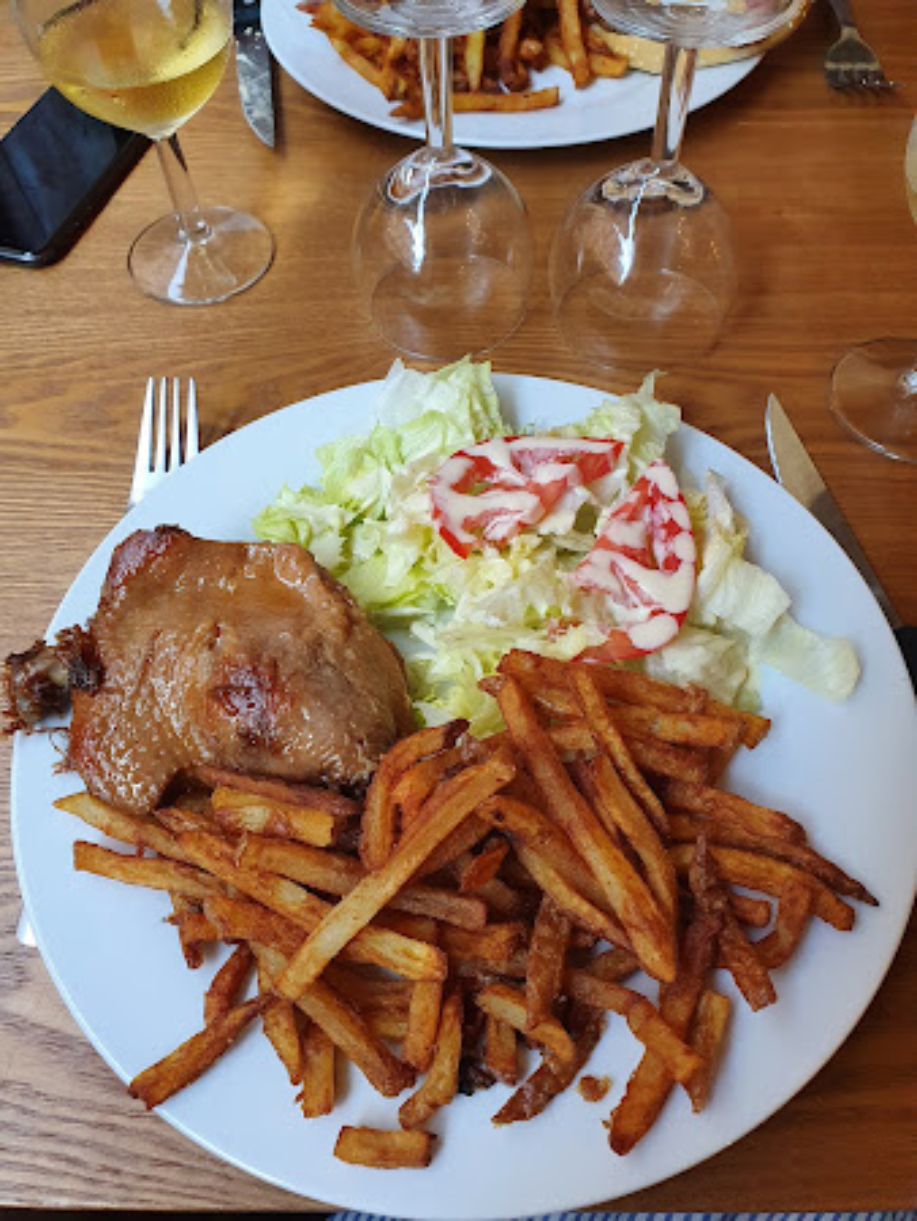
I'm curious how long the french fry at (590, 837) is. 9.4 centimeters
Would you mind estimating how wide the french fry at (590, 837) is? 0.9 centimeters
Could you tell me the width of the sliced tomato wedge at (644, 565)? 3.5 centimeters
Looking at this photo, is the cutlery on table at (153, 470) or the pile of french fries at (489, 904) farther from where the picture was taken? the cutlery on table
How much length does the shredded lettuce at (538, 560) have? 19.7 centimeters
